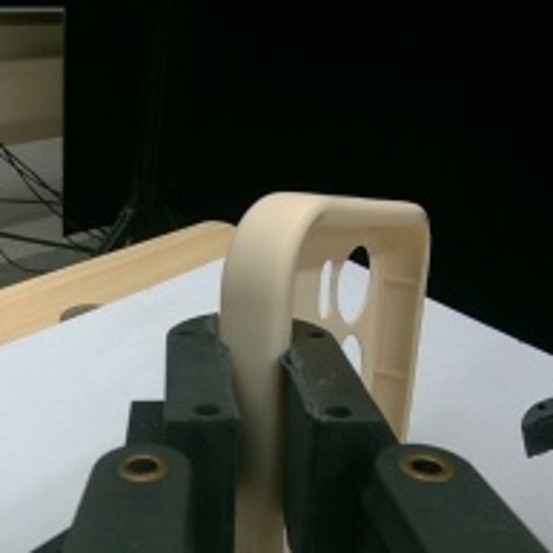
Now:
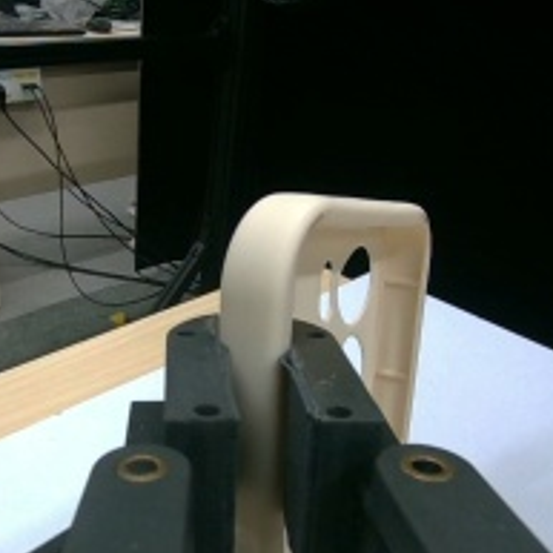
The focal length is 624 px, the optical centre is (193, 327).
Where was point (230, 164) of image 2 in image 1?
[159, 125]
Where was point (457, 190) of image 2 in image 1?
[384, 156]
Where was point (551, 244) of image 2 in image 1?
[473, 213]
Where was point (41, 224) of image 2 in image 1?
out of view
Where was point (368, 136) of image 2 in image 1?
[297, 98]
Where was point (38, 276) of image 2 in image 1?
out of view
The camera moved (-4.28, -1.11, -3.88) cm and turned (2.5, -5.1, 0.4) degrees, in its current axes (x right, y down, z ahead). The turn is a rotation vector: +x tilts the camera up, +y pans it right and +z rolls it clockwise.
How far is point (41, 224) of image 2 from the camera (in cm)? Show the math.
Same point in image 1: out of view, so can't triangulate
Estimated depth ~ 241.3 cm
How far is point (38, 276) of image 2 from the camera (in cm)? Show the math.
Same point in image 1: out of view, so can't triangulate
Estimated depth ~ 207.3 cm
